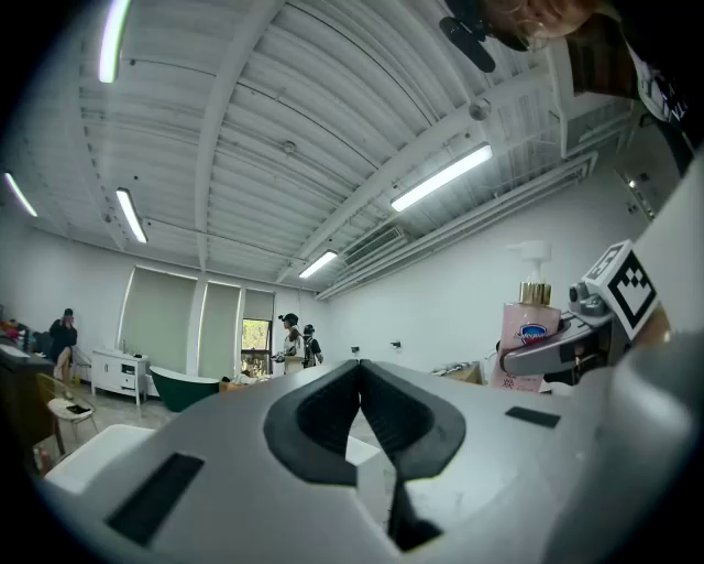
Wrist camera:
- Which is closer to the camera if you compare the spot at <451, 300> and the spot at <494, 202>?
[A] the spot at <494, 202> [B] the spot at <451, 300>
- [A] the spot at <494, 202>
- Which is closer to the camera if you compare the spot at <320, 313> and the spot at <359, 272>?
[A] the spot at <320, 313> [B] the spot at <359, 272>
- [B] the spot at <359, 272>
- Which is closer to the camera if you compare the spot at <238, 367> and the spot at <483, 156>?
[A] the spot at <238, 367> [B] the spot at <483, 156>
- [B] the spot at <483, 156>
